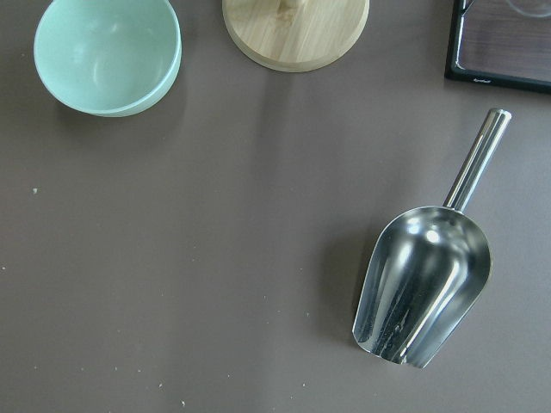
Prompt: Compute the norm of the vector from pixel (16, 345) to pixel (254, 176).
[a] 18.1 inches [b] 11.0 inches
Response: b

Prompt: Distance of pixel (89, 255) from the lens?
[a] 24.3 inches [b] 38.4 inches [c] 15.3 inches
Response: c

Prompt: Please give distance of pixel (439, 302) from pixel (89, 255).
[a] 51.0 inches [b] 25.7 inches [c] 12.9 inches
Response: c

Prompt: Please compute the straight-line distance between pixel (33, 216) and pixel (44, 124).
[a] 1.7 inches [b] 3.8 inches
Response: b

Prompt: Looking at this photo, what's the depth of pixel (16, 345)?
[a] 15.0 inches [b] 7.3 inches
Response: a

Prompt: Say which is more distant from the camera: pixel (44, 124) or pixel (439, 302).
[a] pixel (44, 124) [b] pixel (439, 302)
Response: a

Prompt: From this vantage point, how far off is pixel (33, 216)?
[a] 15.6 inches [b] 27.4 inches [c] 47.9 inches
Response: a

